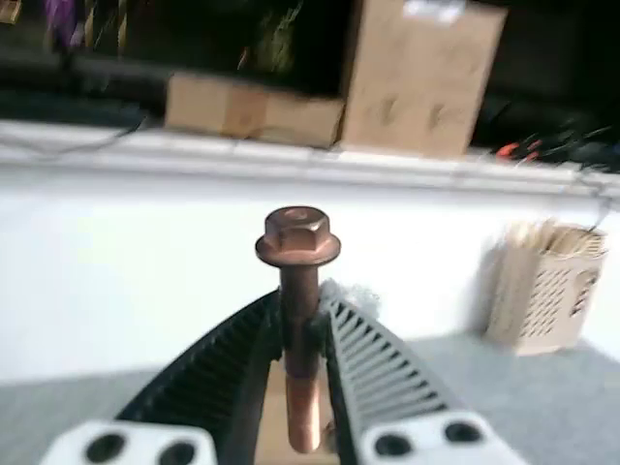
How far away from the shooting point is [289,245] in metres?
0.113

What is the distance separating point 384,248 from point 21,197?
411 millimetres

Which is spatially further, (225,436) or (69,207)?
(69,207)

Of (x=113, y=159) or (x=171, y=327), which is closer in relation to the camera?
(x=113, y=159)

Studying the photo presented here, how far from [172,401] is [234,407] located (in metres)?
0.013

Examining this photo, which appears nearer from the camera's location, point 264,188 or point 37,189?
point 37,189

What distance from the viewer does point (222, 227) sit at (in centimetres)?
49.7

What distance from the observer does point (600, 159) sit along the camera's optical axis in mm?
587

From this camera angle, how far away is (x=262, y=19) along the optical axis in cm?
53.0

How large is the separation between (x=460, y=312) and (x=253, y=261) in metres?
0.339

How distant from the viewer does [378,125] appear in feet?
1.606

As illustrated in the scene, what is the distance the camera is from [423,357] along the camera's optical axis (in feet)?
1.929

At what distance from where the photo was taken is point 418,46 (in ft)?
1.535

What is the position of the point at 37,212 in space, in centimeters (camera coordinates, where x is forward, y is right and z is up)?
(43.1, -26.8, 1.9)

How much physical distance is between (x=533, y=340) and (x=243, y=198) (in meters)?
0.458

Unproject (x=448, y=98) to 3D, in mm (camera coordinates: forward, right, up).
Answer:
(490, 154, 149)

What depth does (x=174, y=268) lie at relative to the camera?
1.619 ft

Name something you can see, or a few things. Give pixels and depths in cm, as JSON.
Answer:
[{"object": "pale perforated holder", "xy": [544, 289], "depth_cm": 59.8}, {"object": "copper bolt", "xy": [298, 292], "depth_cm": 11.7}]
